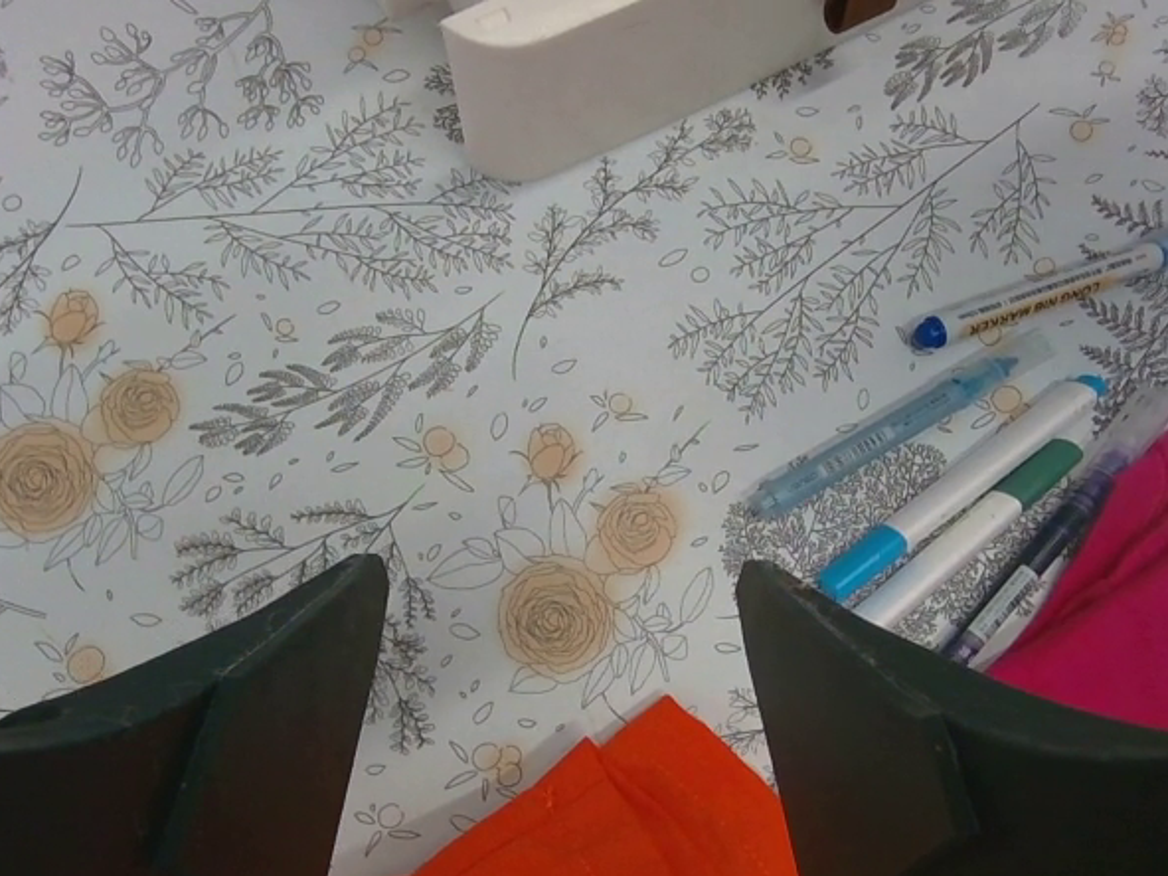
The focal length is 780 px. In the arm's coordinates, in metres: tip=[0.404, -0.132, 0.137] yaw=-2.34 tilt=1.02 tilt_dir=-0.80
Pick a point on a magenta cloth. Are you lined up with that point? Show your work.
Magenta cloth: at (1121, 641)
Going straight down, the gripper lands at: (546, 582)
Error right in the image ≈ 0.188 m
Error up in the image ≈ -0.019 m
Image right, in the arm's axes = (cos(yaw), sin(yaw)) = (cos(-2.34), sin(-2.34)) = (-0.696, -0.718)
Image up, in the arm's axes = (-sin(yaw), cos(yaw)) = (0.718, -0.696)
Move = error right × image right + error up × image up = 0.188 × (-0.696, -0.718) + (-0.019) × (0.718, -0.696) = (-0.144, -0.122) m
Goal = tip + move = (0.404, -0.132) + (-0.144, -0.122) = (0.260, -0.254) m
Length of the move = √((-0.144)² + (-0.122)²) = 0.189 m
Lined up (within 0.02 m)? 0.189 ≥ 0.02, so no
